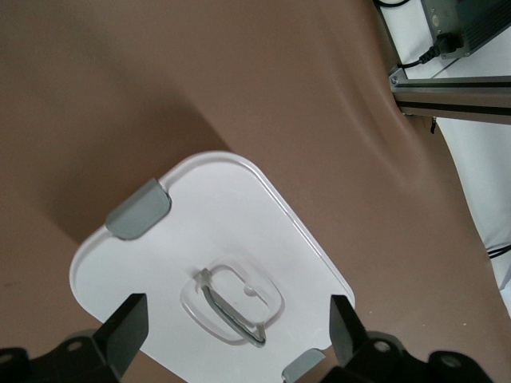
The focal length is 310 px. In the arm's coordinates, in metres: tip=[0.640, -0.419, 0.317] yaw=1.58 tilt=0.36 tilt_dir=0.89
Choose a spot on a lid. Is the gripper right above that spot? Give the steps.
Lid: at (238, 282)
Spot straight below the gripper: (203, 209)
Error right in the image ≈ 0.034 m
Error up in the image ≈ -0.097 m
Image right, in the arm's axes = (cos(yaw), sin(yaw)) = (cos(1.58), sin(1.58)) = (-0.009, 1.000)
Image up, in the arm's axes = (-sin(yaw), cos(yaw)) = (-1.000, -0.009)
Move = error right * image right + error up * image up = 0.034 * (-0.009, 1.000) + (-0.097) * (-1.000, -0.009) = (0.097, 0.035) m
Target = tip + move = (0.640, -0.419) + (0.097, 0.035) = (0.737, -0.384) m
Distance to move = sqrt(0.097^2 + 0.035^2) = 0.103 m
Lined up (within 0.02 m)? 0.103 >= 0.02, so no
